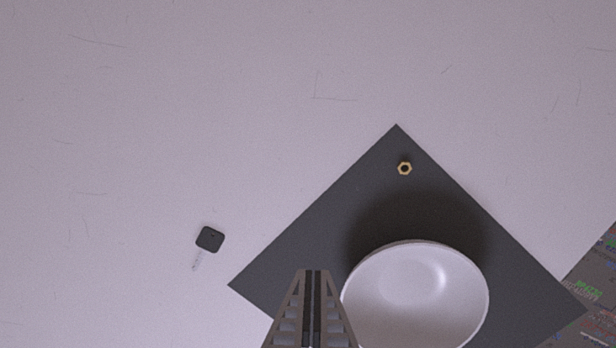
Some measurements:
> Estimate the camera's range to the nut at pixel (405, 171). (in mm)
Roughly 436 millimetres from the viewpoint.
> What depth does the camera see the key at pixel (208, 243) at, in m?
It's about 0.475 metres away.
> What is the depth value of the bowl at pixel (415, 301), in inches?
The bowl at pixel (415, 301) sits about 19.6 inches away.
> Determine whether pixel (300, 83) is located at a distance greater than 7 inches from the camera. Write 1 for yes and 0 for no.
1
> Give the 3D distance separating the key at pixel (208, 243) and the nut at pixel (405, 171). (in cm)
Straight line: 22.8 centimetres.
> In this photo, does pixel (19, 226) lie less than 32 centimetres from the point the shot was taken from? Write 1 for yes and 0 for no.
0
